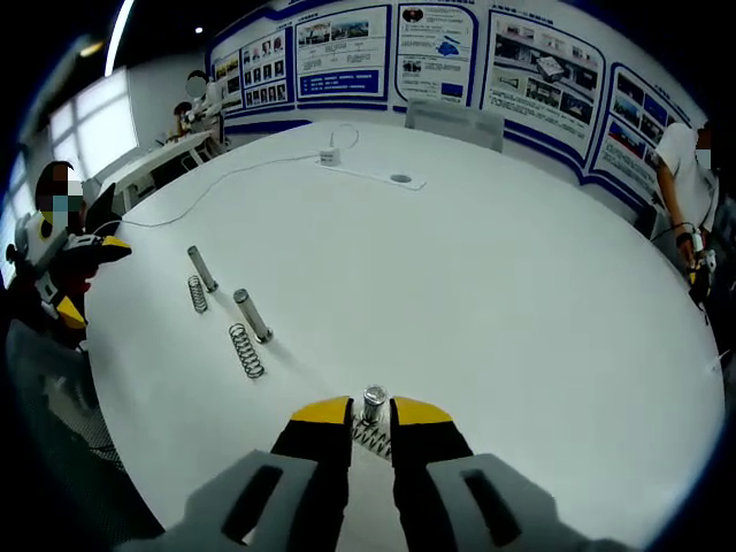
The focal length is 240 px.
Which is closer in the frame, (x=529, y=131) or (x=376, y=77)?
(x=529, y=131)

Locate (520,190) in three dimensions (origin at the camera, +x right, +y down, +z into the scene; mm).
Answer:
(353, -223, 471)

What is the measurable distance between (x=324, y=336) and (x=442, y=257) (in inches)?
6.52

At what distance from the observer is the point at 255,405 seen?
0.506 ft

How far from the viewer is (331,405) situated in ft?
0.316

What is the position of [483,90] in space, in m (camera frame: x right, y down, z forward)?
(0.865, -1.509, 1.292)

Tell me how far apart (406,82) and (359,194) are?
1.984 meters

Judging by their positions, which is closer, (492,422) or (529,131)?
(492,422)

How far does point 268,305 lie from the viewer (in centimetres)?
22.3

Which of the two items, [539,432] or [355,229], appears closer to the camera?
[539,432]

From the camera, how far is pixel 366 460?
133 mm

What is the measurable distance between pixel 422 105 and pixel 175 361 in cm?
113.7

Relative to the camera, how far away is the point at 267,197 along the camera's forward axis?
15.06 inches

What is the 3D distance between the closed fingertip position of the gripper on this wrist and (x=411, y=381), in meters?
0.059

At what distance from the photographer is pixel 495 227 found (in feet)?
1.111

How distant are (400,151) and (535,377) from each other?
615mm

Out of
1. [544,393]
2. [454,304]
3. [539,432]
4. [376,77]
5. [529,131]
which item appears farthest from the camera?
[376,77]

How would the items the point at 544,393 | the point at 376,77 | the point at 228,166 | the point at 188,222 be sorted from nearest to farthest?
the point at 544,393
the point at 188,222
the point at 228,166
the point at 376,77

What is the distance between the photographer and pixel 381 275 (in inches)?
10.04

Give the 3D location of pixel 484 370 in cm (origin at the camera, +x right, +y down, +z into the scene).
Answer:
(9.5, 7.4, 18.1)

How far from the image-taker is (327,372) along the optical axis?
17.9cm

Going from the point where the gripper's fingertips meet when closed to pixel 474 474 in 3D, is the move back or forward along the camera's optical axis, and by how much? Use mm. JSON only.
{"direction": "back", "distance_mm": 82}

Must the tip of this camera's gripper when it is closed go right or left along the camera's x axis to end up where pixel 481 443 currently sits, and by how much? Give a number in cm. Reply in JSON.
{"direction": "right", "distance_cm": 7.6}

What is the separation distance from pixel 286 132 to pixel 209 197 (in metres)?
0.597

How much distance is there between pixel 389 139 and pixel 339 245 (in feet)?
1.938

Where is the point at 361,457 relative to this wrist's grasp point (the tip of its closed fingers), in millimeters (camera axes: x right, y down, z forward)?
(-12, 57, 9)

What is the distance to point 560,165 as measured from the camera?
1.351 m
